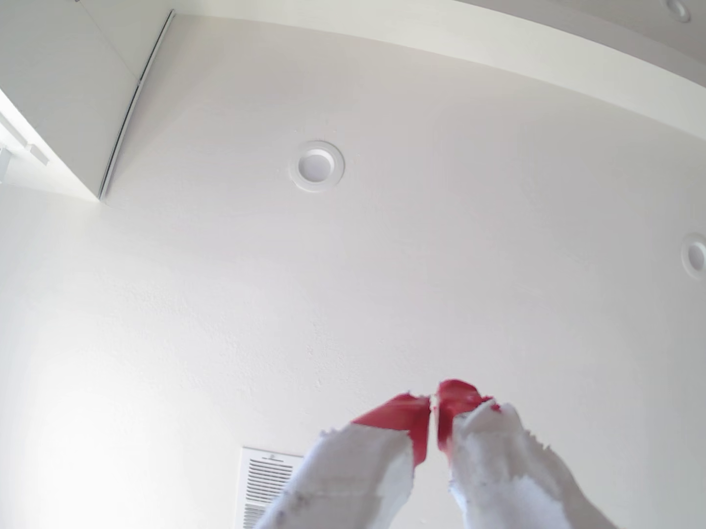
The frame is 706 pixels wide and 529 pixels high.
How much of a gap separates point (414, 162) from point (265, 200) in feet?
0.702

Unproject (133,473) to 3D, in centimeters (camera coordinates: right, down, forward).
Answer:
(-30.4, 28.4, 73.1)

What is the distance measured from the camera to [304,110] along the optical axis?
2.799 ft

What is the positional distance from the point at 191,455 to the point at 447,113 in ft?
1.984

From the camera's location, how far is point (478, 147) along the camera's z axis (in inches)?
33.62

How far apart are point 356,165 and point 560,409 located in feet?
1.454

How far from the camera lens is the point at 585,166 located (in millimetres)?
859

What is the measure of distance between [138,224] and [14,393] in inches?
12.88

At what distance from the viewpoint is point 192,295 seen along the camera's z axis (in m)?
0.788

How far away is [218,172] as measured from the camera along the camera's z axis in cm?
82.6

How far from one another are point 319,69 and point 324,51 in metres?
0.036

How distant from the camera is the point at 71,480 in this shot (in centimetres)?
72.2

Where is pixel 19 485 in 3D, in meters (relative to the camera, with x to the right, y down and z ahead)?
(-0.512, 0.329, 0.714)

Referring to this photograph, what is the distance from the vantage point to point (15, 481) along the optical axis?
714 millimetres

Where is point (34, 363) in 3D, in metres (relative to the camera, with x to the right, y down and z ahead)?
(-0.472, 0.141, 0.756)

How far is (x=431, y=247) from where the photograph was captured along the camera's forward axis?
0.817 m

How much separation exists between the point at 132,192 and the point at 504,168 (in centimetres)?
54.0

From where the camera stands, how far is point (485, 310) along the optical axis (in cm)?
80.0
